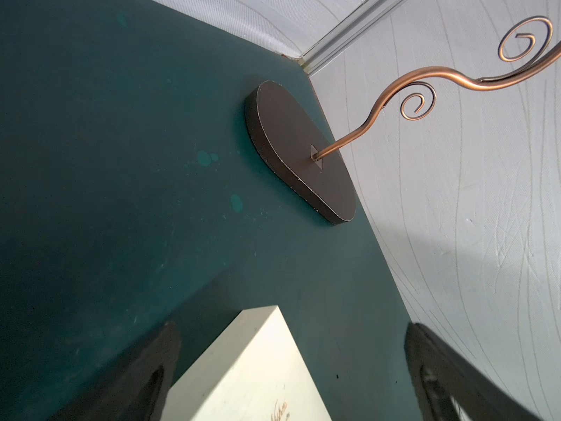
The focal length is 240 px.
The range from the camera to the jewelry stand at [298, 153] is 10.8 inches.
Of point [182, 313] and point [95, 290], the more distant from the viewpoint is point [182, 313].
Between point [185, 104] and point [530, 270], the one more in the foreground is point [185, 104].
